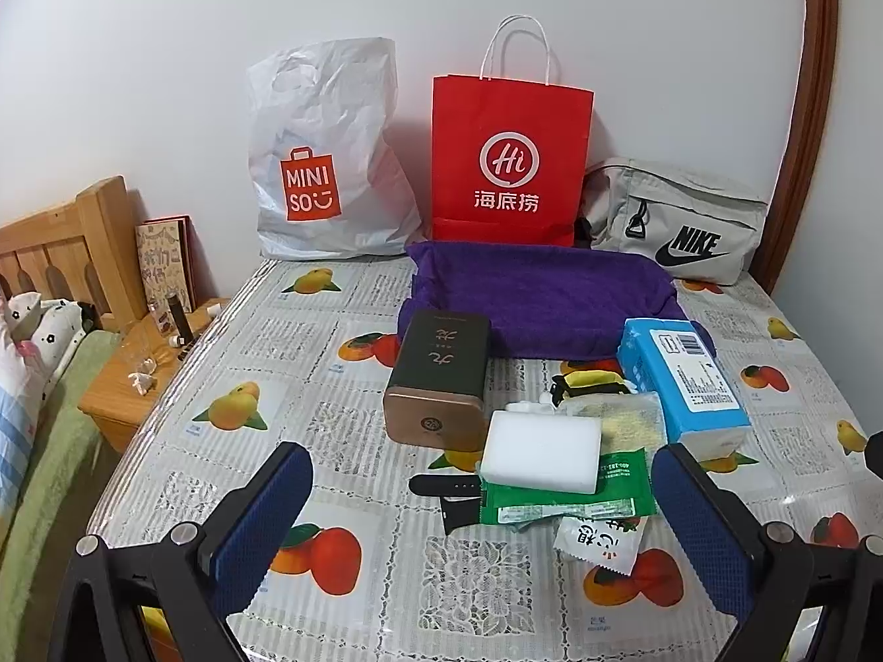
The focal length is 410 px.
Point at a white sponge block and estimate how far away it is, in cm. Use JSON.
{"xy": [531, 450], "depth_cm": 26.8}
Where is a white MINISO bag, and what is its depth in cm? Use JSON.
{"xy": [333, 194], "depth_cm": 49.4}
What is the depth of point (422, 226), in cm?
66.2
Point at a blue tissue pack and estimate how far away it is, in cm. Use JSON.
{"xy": [663, 355], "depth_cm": 37.6}
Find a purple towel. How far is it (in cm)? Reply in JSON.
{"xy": [550, 302], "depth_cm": 53.4}
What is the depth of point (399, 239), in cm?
58.7
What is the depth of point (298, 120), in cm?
43.2
